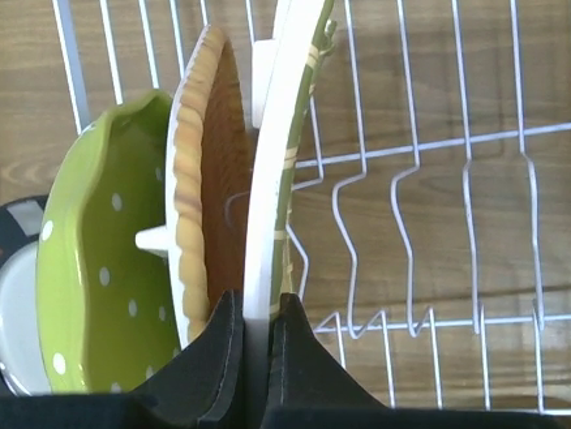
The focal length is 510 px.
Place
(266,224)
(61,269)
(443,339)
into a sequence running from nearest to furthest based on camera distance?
(266,224), (61,269), (443,339)

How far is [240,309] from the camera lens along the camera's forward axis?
0.409 ft

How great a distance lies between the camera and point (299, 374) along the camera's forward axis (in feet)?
0.277

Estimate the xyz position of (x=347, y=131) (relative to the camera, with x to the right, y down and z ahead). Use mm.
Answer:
(40, -54, 335)

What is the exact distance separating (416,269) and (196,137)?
0.745ft

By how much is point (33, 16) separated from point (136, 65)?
0.297ft

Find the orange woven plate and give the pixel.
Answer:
(209, 171)

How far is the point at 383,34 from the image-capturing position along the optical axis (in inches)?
12.72

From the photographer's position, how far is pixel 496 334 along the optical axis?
328 mm

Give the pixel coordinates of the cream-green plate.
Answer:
[291,118]

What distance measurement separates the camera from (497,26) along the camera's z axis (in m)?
0.307

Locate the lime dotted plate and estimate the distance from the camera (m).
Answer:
(108, 261), 0.179 m

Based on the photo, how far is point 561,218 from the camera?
0.312 metres

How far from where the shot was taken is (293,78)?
0.100 meters

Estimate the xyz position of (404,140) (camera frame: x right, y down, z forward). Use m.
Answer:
(0.076, -0.047, 0.327)

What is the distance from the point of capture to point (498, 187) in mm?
318

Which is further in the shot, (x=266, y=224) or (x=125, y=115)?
(x=125, y=115)

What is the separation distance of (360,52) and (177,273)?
0.240 m

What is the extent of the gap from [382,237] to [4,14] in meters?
0.322

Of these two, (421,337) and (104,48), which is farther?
(104,48)
